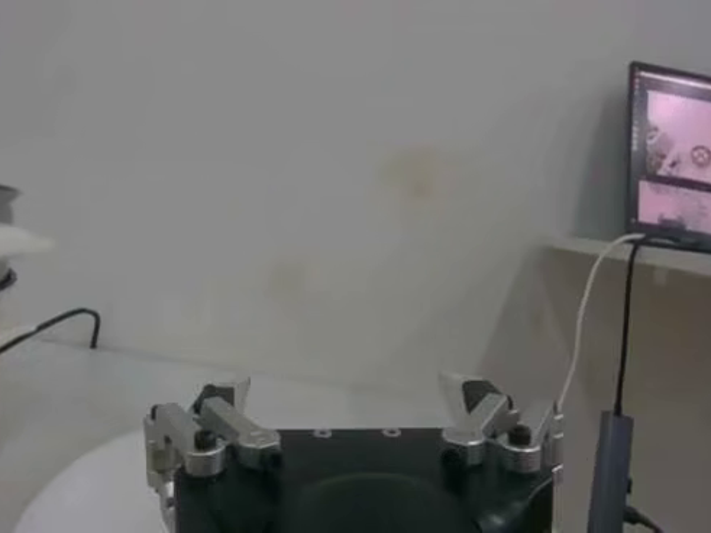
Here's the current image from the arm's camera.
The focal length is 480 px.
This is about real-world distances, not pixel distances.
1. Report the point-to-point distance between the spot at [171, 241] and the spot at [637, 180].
About 59.1 cm
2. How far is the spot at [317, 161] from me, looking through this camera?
About 61.1 cm
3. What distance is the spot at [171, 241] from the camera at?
About 59.5 cm
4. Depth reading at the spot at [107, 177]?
About 58.6 cm
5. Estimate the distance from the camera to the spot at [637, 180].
About 62.1 cm
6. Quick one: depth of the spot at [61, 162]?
About 57.3 cm
